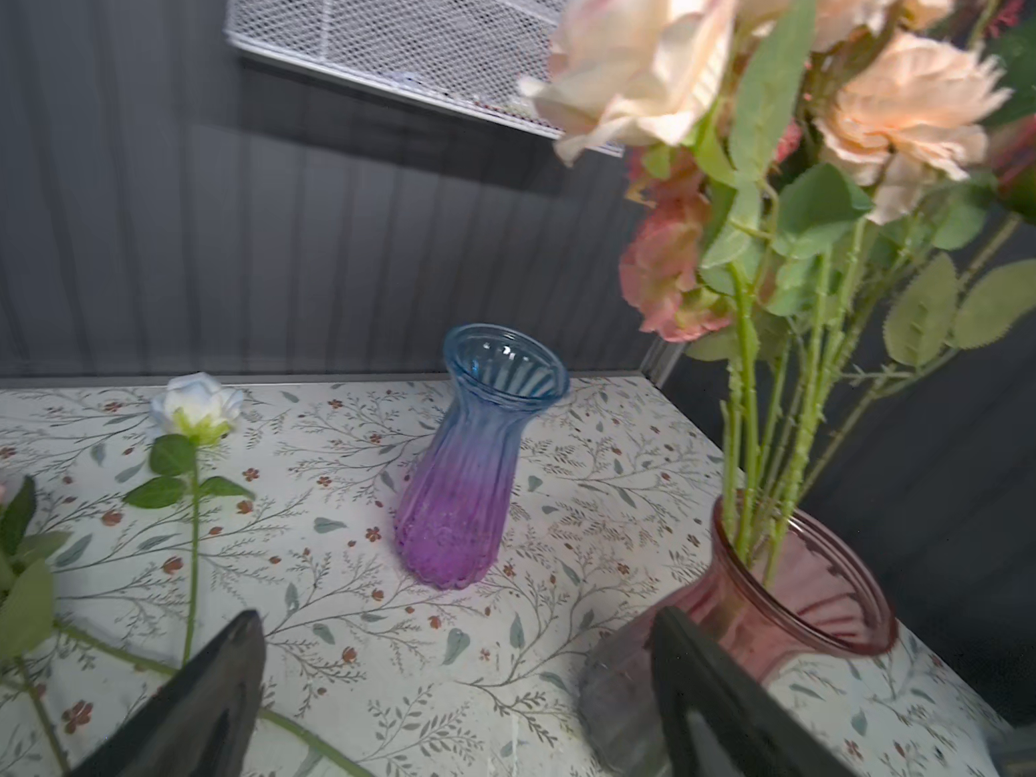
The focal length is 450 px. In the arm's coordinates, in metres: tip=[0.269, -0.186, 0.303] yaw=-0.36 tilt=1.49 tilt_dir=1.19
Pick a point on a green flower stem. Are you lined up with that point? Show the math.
Green flower stem: at (39, 708)
Going straight down, the gripper lands: below the image
Offset right in the image ≈ -0.204 m
Offset up in the image ≈ 0.092 m
Image right, in the arm's axes = (cos(yaw), sin(yaw)) = (cos(-0.36), sin(-0.36)) = (0.936, -0.352)
Image up, in the arm's axes = (-sin(yaw), cos(yaw)) = (0.352, 0.936)
Move = offset right × image right + offset up × image up = -0.204 × (0.936, -0.352) + 0.092 × (0.352, 0.936) = (-0.159, 0.158) m
Target = tip + move = (0.269, -0.186) + (-0.159, 0.158) = (0.110, -0.028) m
Length of the move = √((-0.159)² + 0.158²) = 0.224 m
Lined up (within 0.02 m)? 0.224 ≥ 0.02, so no
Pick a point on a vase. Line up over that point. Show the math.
Vase: at (507, 374)
Going straight down, the gripper lands: below the image
Offset right in the image ≈ 0.073 m
Offset up in the image ≈ 0.277 m
Image right, in the arm's axes = (cos(yaw), sin(yaw)) = (cos(-0.36), sin(-0.36)) = (0.936, -0.352)
Image up, in the arm's axes = (-sin(yaw), cos(yaw)) = (0.352, 0.936)
Move = offset right × image right + offset up × image up = 0.073 × (0.936, -0.352) + 0.277 × (0.352, 0.936) = (0.166, 0.234) m
Target = tip + move = (0.269, -0.186) + (0.166, 0.234) = (0.435, 0.048) m
Length of the move = √(0.166² + 0.234²) = 0.287 m
Lined up to begin with (within 0.02 m)? 0.287 ≥ 0.02, so no
